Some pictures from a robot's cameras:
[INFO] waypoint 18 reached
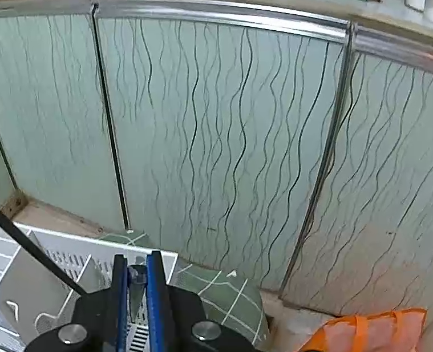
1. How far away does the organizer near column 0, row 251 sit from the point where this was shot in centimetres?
26.8 centimetres
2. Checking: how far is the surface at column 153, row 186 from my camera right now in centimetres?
80.8 centimetres
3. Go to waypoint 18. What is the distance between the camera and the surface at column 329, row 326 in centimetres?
61.5 centimetres
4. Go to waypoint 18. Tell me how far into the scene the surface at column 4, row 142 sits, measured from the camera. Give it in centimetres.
93.1 centimetres
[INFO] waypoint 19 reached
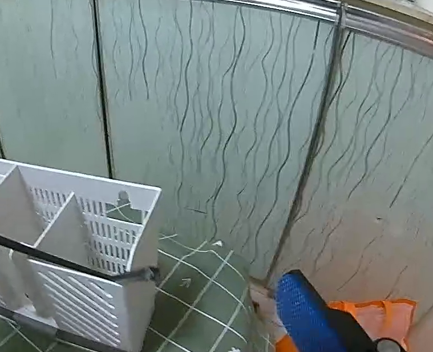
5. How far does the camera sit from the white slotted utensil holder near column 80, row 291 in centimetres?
24.7 centimetres
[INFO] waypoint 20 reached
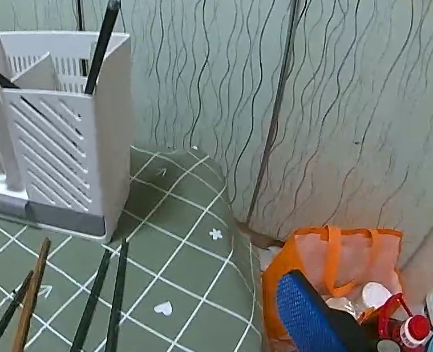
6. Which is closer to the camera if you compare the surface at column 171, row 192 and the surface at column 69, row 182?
The surface at column 69, row 182
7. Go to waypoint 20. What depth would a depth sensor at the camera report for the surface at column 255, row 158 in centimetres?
76.1 centimetres
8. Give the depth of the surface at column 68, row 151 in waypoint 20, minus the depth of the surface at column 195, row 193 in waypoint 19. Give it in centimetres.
-53.1 centimetres
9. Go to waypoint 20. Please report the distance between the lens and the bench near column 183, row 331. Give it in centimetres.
27.8 centimetres
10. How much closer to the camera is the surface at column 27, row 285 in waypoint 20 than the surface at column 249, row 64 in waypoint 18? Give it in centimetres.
27.6 centimetres
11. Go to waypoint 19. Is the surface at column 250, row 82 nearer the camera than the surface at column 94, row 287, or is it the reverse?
The surface at column 94, row 287
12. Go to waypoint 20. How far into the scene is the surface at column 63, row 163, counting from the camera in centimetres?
27.2 centimetres
